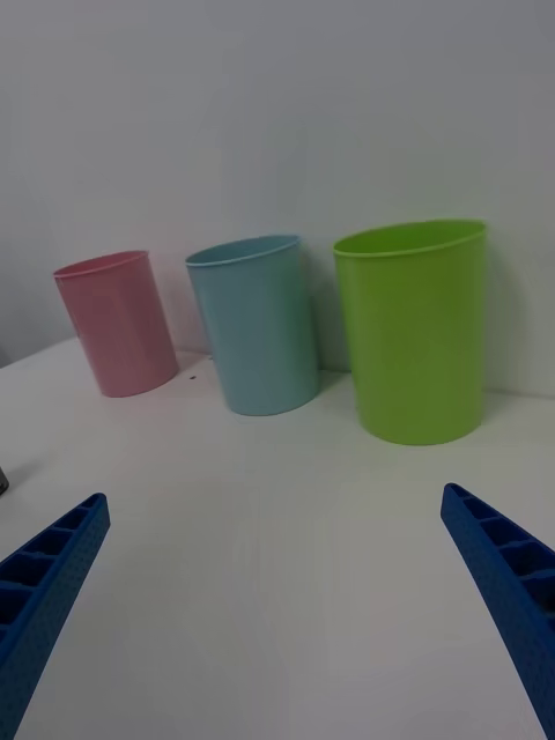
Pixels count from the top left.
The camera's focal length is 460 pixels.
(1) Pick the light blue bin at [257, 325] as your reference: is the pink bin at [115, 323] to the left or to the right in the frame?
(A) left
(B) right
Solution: A
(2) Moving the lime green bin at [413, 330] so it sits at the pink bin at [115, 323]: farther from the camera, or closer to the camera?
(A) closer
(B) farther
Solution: B
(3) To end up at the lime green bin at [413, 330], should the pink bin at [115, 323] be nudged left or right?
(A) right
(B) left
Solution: A
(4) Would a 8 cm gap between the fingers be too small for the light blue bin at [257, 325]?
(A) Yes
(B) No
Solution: A
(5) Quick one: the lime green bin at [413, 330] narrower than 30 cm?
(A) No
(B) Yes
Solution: B
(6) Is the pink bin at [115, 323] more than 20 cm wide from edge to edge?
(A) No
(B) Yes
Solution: A
